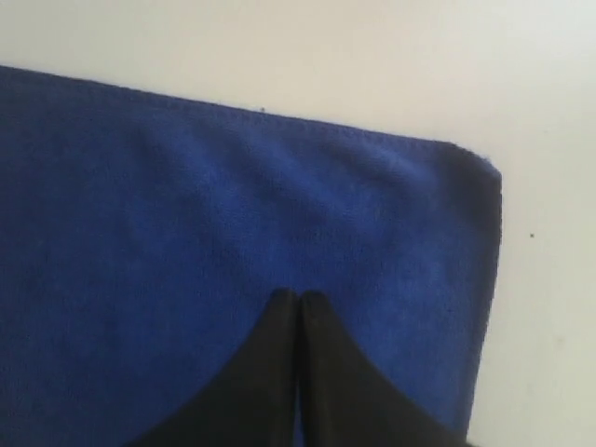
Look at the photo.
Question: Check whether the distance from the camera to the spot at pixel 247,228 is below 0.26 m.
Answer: Yes.

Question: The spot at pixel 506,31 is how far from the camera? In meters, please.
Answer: 0.206 m.

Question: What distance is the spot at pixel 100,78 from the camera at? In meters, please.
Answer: 0.187 m.

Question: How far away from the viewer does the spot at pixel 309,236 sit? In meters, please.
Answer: 0.195 m.

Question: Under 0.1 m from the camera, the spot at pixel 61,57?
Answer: No.

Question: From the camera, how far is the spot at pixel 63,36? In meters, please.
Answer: 0.186 m.

